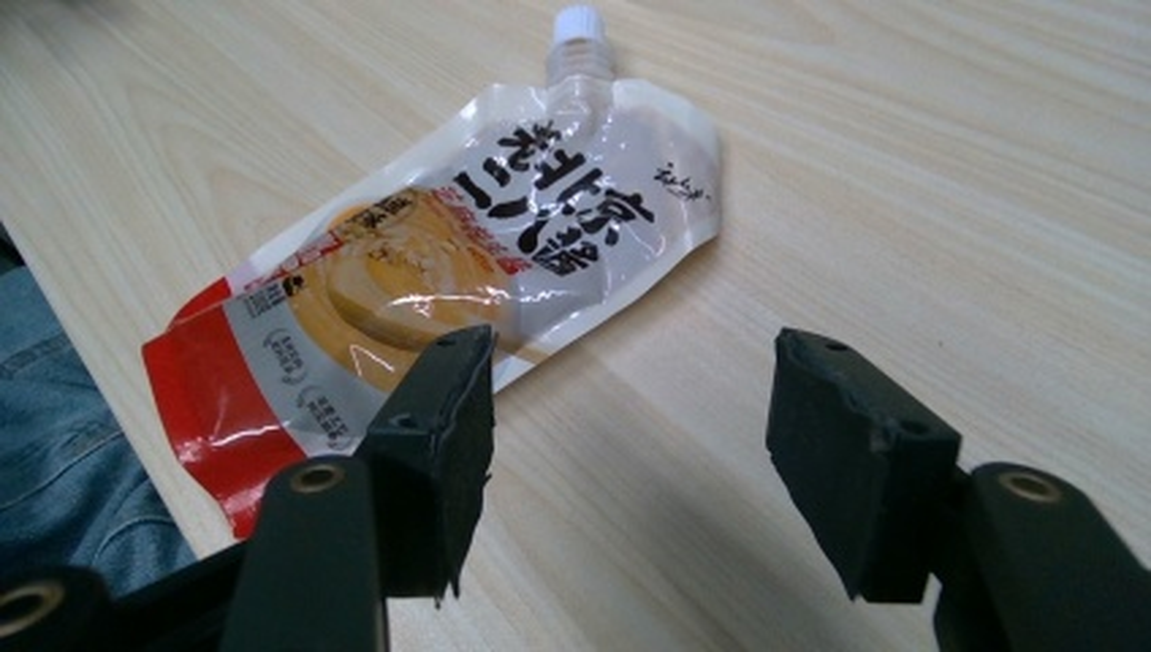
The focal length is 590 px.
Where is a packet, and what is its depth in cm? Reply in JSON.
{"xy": [522, 224], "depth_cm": 16.8}
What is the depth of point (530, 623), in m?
0.126
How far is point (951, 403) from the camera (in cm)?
13.1
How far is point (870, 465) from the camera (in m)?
0.071
